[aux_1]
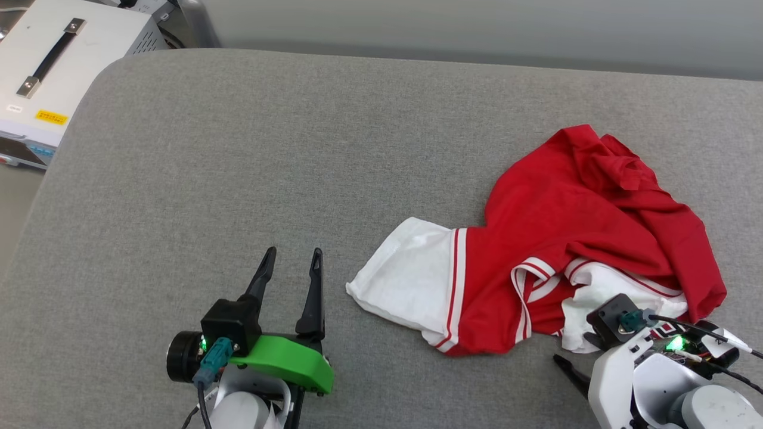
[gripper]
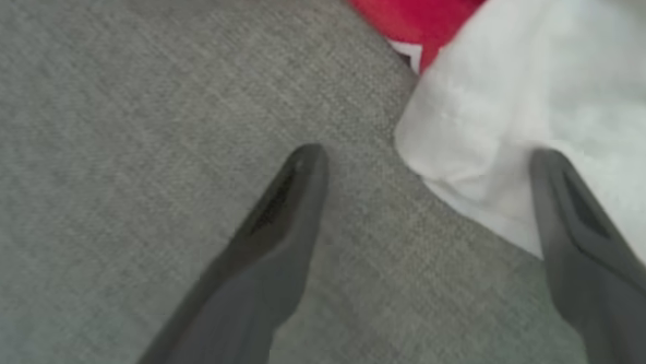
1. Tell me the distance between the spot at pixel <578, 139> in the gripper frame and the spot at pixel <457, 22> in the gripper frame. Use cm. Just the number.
3.0
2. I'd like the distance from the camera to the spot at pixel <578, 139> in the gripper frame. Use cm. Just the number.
9.0
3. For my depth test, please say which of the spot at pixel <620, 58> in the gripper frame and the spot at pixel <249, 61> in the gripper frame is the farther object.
spot at pixel <249, 61> in the gripper frame
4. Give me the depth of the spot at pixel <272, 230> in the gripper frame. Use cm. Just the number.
8.8
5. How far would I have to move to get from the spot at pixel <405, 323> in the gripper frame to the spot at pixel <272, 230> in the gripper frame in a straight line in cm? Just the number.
3.8
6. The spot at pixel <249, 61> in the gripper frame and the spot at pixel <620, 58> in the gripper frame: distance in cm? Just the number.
7.0
